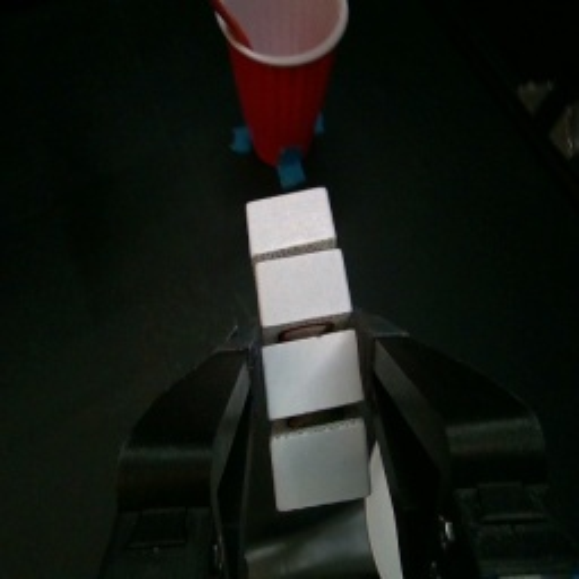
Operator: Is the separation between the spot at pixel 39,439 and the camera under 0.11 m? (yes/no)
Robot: no
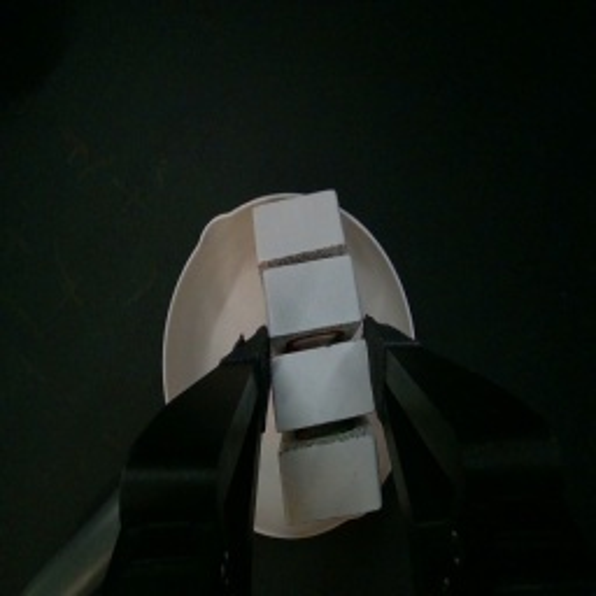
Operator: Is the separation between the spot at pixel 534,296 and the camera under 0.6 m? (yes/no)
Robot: yes
